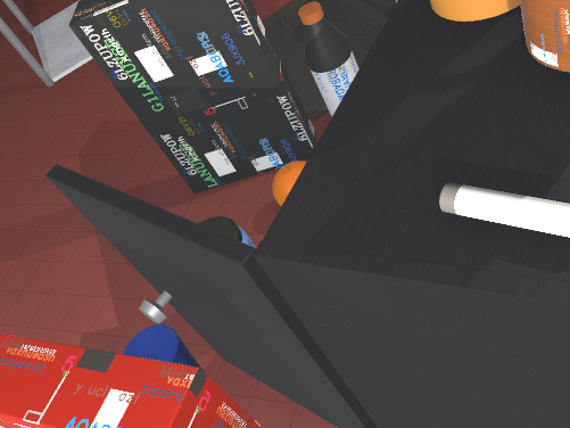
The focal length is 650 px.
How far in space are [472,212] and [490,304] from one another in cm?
5.0

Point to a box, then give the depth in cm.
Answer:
[198,70], 85.4 cm

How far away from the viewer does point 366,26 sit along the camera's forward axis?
110.3 cm

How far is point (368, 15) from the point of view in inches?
44.27

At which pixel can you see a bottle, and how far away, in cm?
[327,55], 86.5 cm

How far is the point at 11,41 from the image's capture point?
4.544ft

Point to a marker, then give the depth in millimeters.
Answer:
(527, 212), 321 millimeters

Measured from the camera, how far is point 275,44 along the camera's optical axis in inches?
46.53

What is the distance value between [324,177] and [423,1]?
0.18 metres

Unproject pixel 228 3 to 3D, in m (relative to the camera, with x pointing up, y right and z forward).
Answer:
(0.243, -0.064, 0.789)

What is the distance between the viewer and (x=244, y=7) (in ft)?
2.65

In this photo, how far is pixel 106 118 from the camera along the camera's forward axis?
4.174 ft

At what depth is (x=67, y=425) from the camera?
15.34 inches

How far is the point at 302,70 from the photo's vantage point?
109.7 cm

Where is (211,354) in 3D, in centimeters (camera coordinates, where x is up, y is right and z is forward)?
(-17.0, -8.9, 79.0)

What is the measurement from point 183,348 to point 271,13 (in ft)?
2.58
